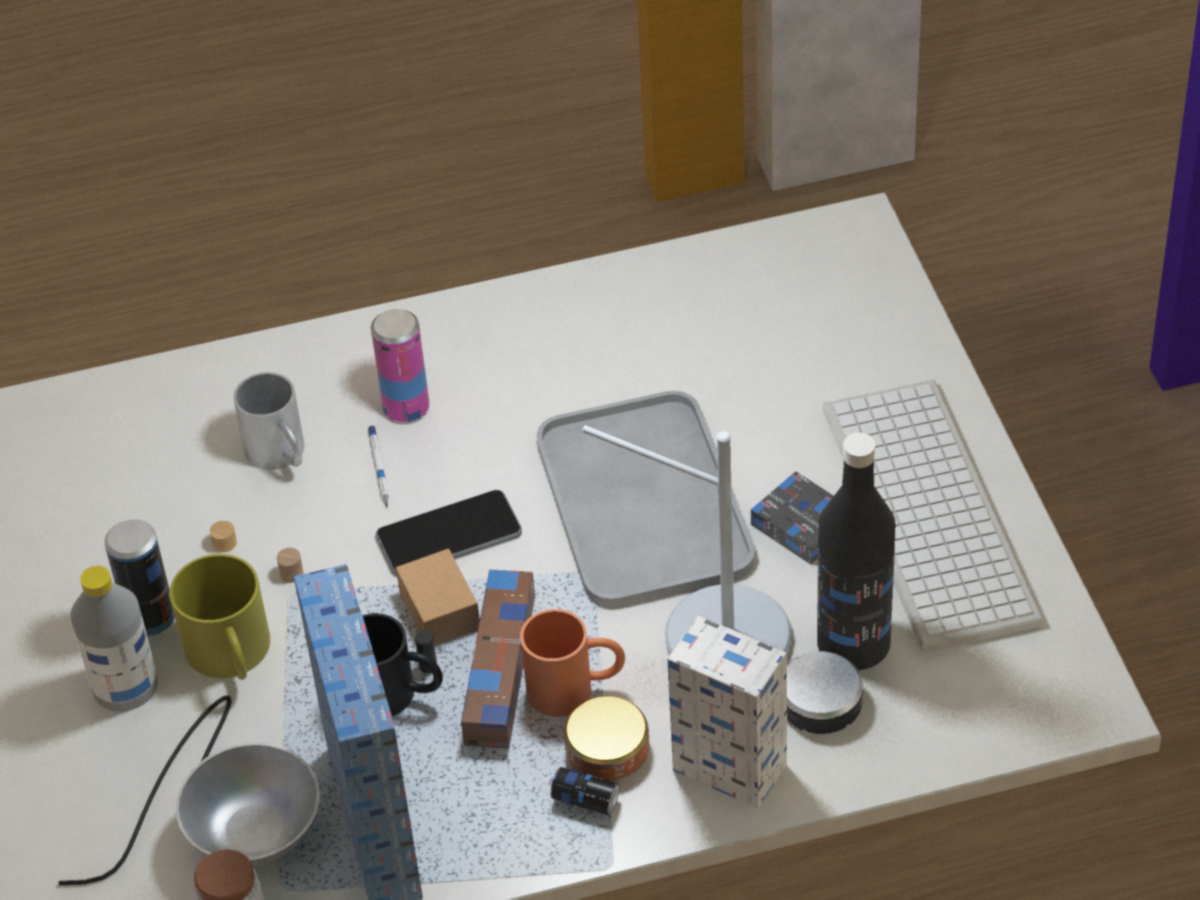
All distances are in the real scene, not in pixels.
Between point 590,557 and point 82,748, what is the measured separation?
0.566 m

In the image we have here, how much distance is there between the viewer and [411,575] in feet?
9.767

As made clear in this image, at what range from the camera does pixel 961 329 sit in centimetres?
414.9

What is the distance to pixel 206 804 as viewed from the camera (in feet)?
9.257

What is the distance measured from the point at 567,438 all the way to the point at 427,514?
7.31 inches

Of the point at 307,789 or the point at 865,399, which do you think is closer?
the point at 307,789

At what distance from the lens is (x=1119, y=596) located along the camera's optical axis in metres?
3.799

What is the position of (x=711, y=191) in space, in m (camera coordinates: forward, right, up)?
(4.375, 0.171, 0.396)

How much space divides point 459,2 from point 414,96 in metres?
0.243

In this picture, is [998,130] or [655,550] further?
[998,130]

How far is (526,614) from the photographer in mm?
2944

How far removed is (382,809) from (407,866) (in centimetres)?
10.0

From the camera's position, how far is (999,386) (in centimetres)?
406.9

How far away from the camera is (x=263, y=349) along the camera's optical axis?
327.4 cm

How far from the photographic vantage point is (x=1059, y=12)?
182.08 inches

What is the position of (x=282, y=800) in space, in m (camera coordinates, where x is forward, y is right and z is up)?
(2.833, -0.315, -0.348)

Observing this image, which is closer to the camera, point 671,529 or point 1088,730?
point 1088,730

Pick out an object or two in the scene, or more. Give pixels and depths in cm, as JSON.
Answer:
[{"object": "can", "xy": [141, 571], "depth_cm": 291.5}, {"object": "mug", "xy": [269, 421], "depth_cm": 309.0}]
